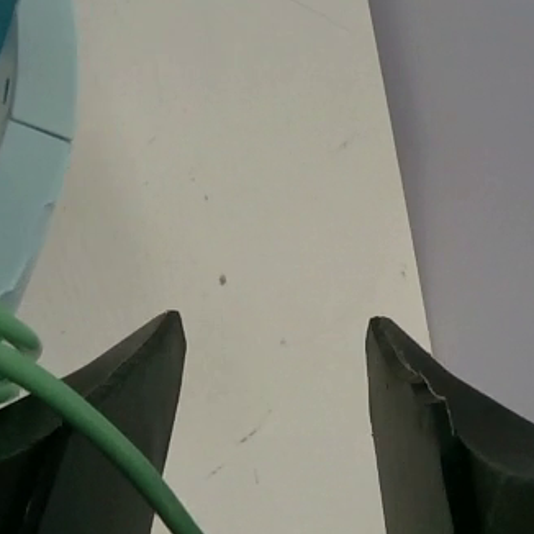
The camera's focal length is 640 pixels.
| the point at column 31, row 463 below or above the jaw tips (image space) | below |
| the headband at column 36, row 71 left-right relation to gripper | left |
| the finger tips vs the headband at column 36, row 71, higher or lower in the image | lower |
